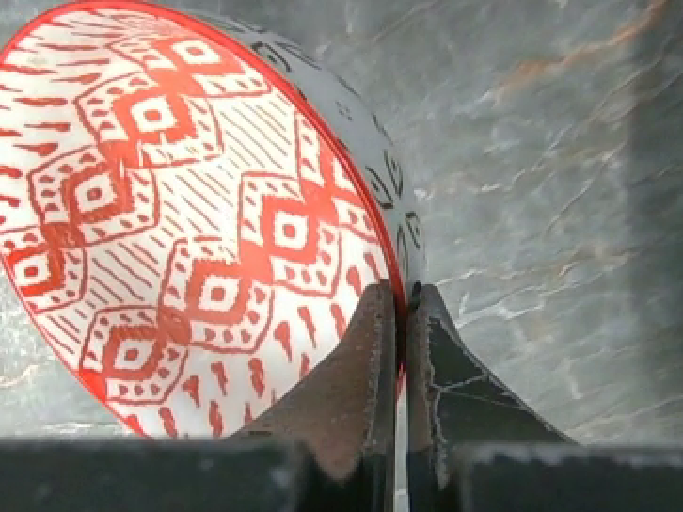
> How far into the scene is the spot at column 390, row 288, counting from the camera?
Estimated at 137 mm.
> Tell me the distance from the camera to the spot at column 540, row 356.
About 329 mm.
> Please identify which of the spot at column 121, row 123 and the spot at column 529, row 76 is nearest the camera.
I'd say the spot at column 121, row 123.
